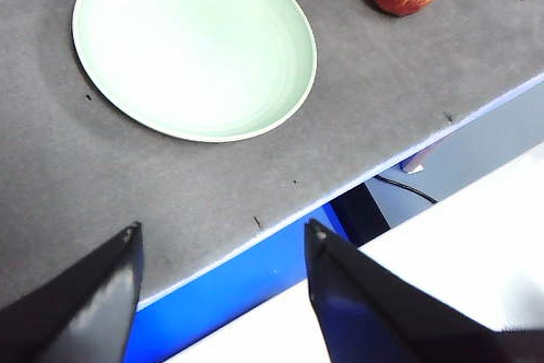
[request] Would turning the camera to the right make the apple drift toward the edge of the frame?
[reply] No.
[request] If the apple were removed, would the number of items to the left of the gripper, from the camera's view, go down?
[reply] No.
